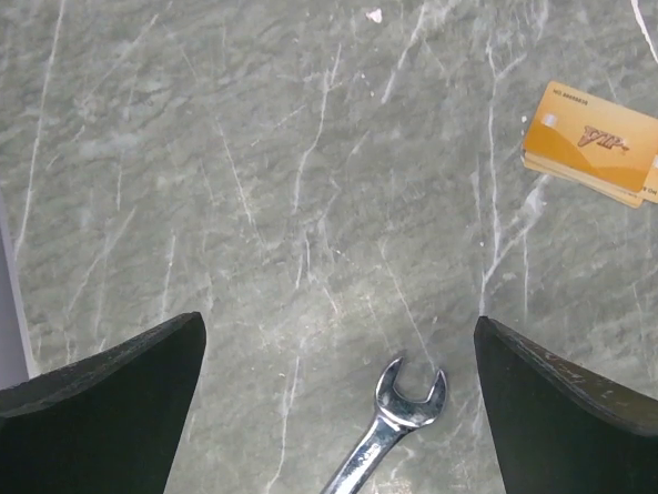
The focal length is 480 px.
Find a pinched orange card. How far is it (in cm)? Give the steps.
Pixel: (618, 144)
Edge pixels: (591, 176), (618, 105)
Size in the image = sqrt((618 - 591)**2 + (176 - 105)**2) = 76 px
Physical size ~ 5.4 cm
Distance = focal length * physical size / size in the image = 480 * 5.4 / 76 = 34.1 cm
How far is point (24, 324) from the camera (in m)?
0.37
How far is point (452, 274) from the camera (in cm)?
33.7
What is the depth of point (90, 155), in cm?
37.5
